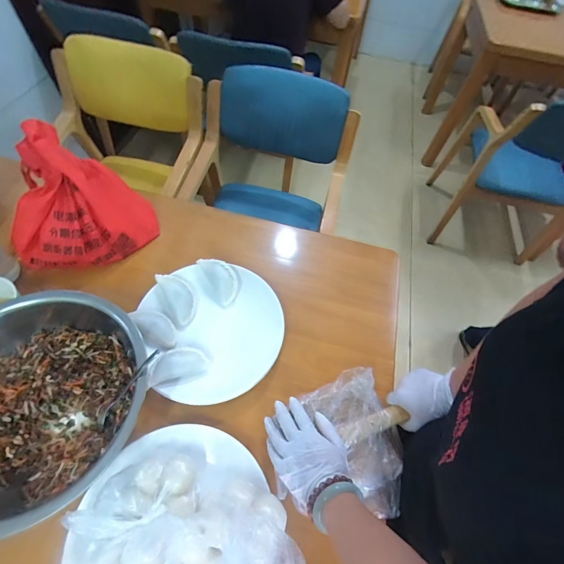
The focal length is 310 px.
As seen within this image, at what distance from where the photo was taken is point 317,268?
74.5cm

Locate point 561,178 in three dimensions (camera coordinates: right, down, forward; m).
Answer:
(1.367, -0.506, 1.496)

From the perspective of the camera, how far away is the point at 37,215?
60.8 centimetres

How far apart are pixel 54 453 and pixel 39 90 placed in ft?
5.121

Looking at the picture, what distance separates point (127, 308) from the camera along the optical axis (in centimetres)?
65.7

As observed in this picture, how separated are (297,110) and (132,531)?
1.206 m

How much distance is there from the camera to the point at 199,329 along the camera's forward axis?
61.9cm

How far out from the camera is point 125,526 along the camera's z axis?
0.417 metres

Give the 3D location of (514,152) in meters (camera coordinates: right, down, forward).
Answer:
(1.050, -0.586, 1.380)

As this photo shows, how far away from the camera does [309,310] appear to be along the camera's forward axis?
688 millimetres

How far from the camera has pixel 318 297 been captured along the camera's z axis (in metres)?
0.706

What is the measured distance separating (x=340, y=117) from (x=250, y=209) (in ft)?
1.549

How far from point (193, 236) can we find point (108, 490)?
521 millimetres

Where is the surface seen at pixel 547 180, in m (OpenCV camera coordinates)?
(1.282, -0.488, 1.475)

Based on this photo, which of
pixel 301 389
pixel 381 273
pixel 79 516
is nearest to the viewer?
pixel 79 516

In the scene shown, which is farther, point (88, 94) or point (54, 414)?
point (88, 94)

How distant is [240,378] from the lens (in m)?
0.584

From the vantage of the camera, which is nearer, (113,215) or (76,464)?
(76,464)

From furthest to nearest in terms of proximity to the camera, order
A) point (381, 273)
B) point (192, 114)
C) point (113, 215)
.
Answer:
point (192, 114) > point (381, 273) > point (113, 215)

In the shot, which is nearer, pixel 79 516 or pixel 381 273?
pixel 79 516

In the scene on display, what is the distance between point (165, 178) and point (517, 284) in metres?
1.981

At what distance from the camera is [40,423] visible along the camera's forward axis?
1.551 feet

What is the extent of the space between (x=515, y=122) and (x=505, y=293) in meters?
0.976
